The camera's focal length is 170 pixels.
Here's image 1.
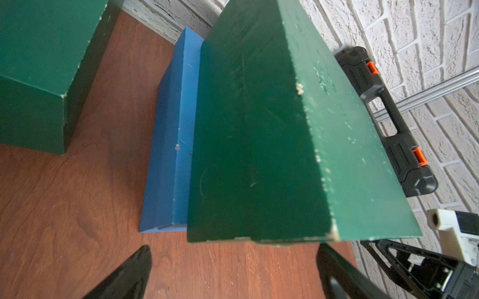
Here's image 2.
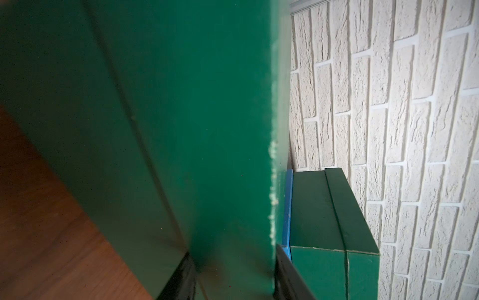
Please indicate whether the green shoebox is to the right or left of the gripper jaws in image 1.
left

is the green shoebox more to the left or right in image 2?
right

